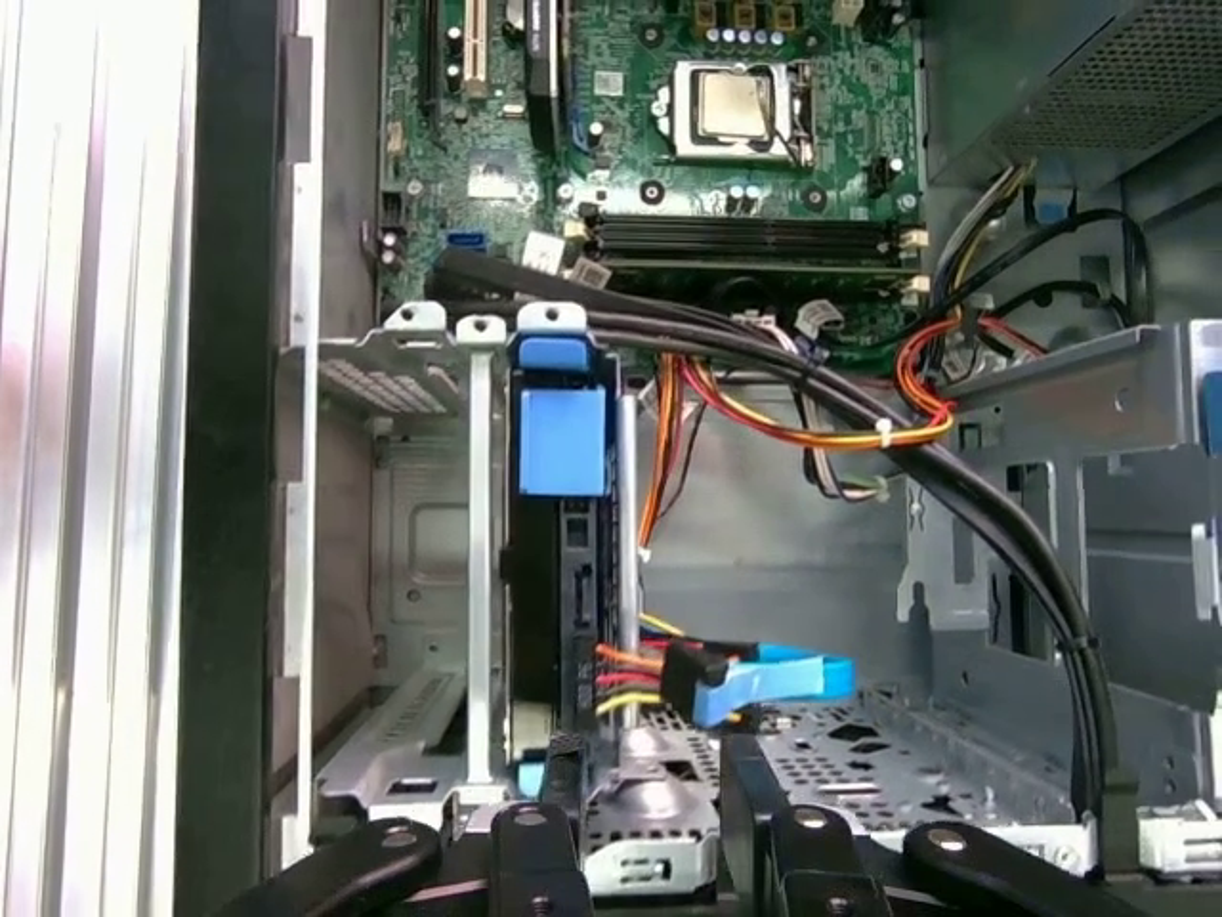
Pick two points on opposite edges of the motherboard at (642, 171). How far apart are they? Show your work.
Physical size ≈ 24.6 cm
Edge pixels: (380, 171), (919, 171)
Size in pixels = 919 - 380 = 539 px
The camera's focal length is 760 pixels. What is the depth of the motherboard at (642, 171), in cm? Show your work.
Distance = focal length · physical size / size in pixels = 760 · 24.6 / 539 = 34.7 cm
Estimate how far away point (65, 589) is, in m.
0.329
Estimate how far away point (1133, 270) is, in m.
0.352
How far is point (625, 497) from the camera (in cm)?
19.8
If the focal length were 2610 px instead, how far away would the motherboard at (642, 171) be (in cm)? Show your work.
Distance = focal length · physical size / size in pixels = 2610 · 24.6 / 539 = 119.1 cm
